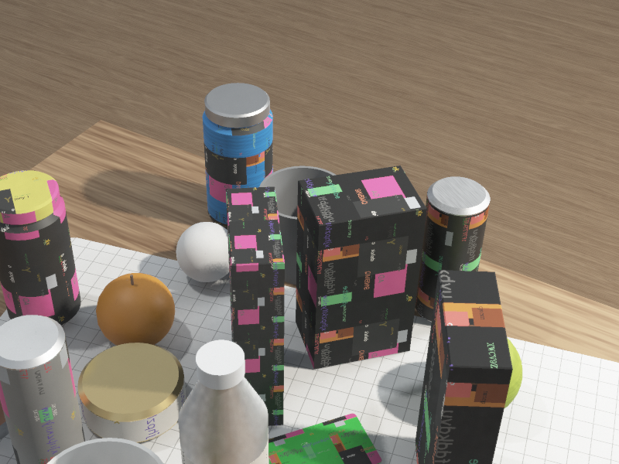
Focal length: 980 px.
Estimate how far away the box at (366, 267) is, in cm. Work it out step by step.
Real size ≈ 10.5 cm
Edges: (296, 266), (419, 268)
Size in the image = √((419 - 296)² + (268 - 266)²) = 123 px
Depth = focal length · real size / size in the image = 980 · 10.5 / 123 = 83.7 cm
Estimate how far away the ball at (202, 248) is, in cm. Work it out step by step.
Real size ≈ 5.5 cm
Edges: (202, 222), (202, 281)
Size in the image = 281 - 222 = 59 px
Depth = focal length · real size / size in the image = 980 · 5.5 / 59 = 91.4 cm
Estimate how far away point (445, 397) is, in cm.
62.1
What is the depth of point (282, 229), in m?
0.882
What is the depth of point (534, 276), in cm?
191.8
